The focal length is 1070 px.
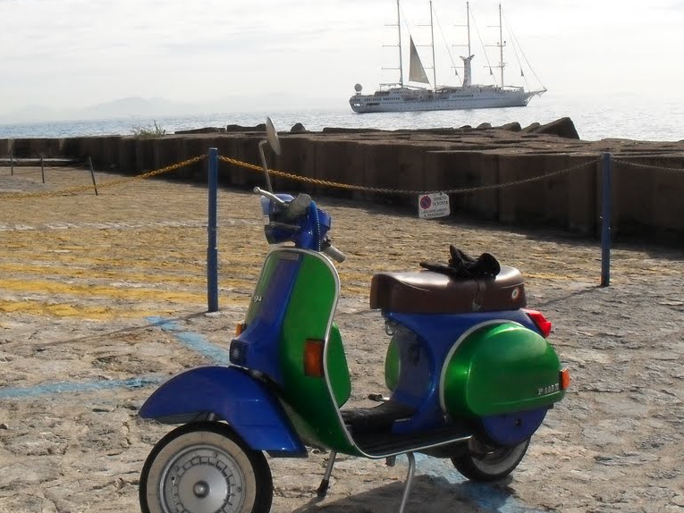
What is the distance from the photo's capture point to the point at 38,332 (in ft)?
23.8

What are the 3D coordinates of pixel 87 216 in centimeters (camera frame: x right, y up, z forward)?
(-355, 55, 1496)

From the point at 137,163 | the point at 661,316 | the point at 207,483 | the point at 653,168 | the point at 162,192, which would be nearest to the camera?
the point at 207,483

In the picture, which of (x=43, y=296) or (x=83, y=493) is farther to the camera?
(x=43, y=296)

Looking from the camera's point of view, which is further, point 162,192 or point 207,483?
point 162,192

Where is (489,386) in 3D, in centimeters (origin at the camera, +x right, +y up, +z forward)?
(59, -52, 429)

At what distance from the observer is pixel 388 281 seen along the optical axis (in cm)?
433

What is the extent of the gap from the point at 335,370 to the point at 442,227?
9992 mm

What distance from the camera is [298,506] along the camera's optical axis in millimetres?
4332

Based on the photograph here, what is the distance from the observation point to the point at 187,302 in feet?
27.8

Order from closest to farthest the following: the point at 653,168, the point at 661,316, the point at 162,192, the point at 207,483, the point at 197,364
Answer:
the point at 207,483 < the point at 197,364 < the point at 661,316 < the point at 653,168 < the point at 162,192

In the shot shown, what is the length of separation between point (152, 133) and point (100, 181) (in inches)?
270

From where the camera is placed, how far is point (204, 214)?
51.1 feet

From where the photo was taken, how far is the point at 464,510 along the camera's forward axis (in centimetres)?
430

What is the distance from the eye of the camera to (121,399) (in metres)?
5.72

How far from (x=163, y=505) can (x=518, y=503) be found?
58.3 inches

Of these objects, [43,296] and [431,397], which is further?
[43,296]

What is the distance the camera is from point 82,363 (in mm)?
6479

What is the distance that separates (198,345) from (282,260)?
9.88 ft

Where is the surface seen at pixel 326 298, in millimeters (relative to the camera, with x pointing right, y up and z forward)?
(-56, -154, 3960)

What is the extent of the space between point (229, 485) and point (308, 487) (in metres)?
0.81

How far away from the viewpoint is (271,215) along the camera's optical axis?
4086 mm

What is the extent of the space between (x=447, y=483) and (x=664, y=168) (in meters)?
8.10
